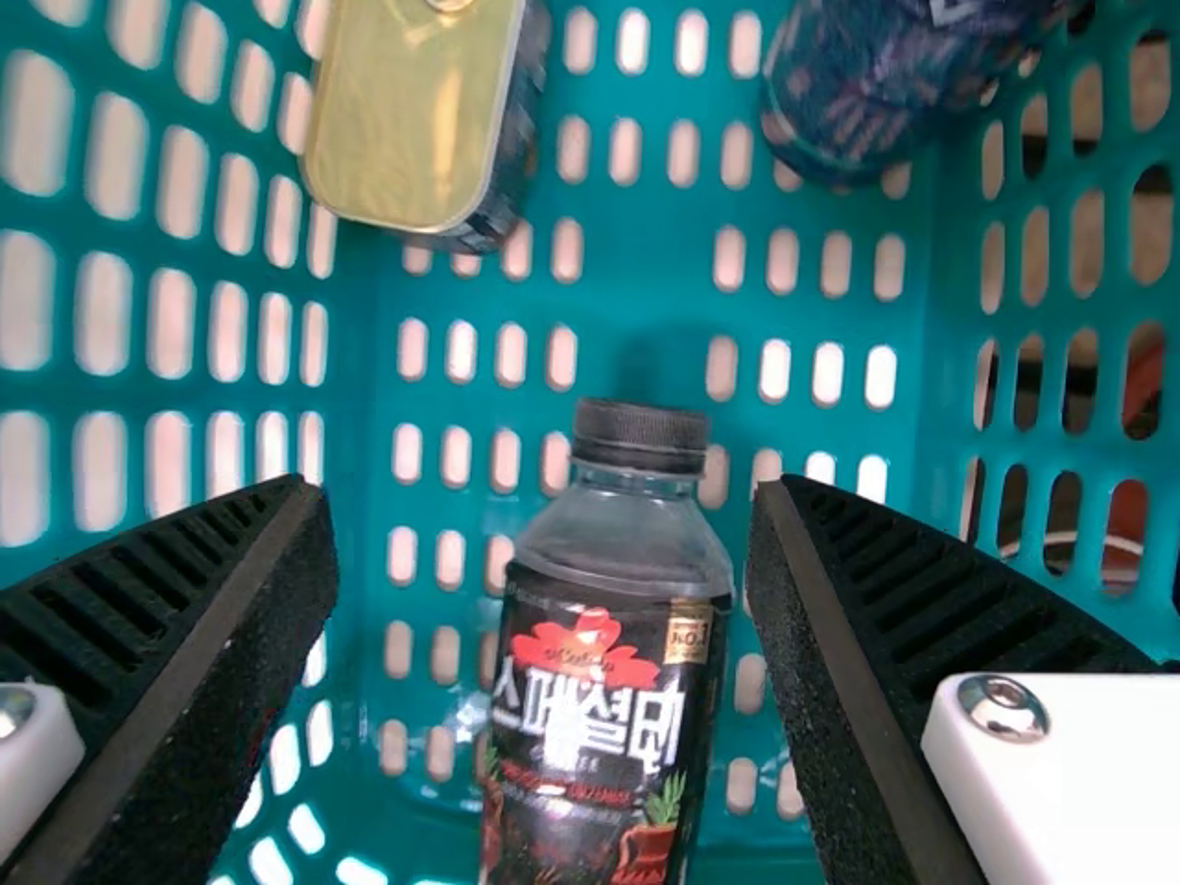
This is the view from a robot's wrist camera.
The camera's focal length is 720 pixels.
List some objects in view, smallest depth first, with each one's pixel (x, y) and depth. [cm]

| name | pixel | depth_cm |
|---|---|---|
| teal plastic basket | [181, 323] | 17.3 |
| dark blue can | [852, 89] | 17.8 |
| black plastic bottle | [620, 592] | 18.7 |
| rectangular metal can | [424, 128] | 20.3 |

